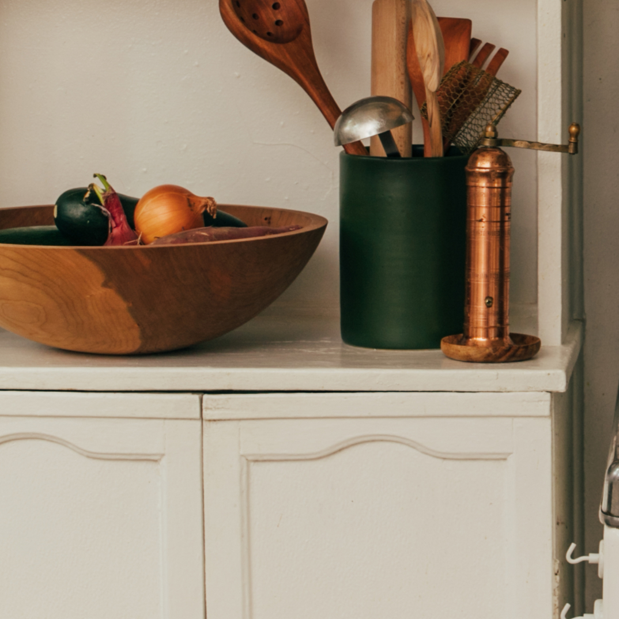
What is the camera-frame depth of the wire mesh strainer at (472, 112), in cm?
276.7
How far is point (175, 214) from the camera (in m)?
2.743
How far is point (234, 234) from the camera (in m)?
2.693
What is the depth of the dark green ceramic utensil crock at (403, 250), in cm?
272.4
